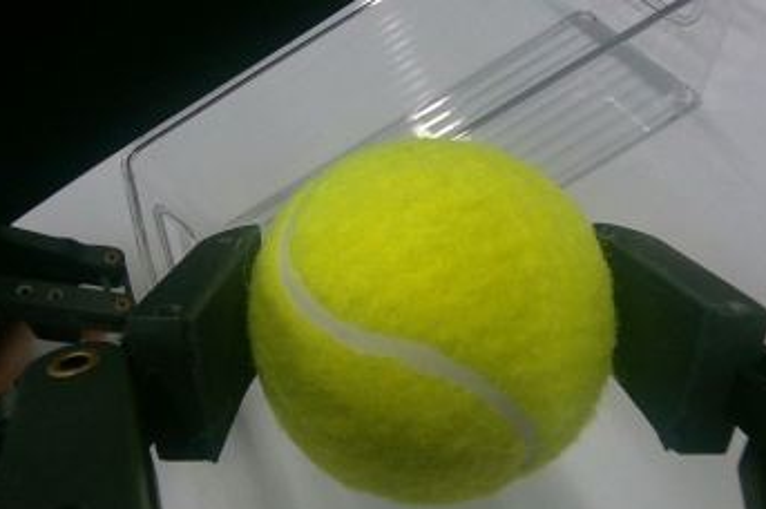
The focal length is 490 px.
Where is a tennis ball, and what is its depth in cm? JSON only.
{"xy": [432, 306], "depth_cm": 7.0}
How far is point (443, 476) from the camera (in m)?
0.07
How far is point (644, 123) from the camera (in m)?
0.24
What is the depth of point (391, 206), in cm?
7.7
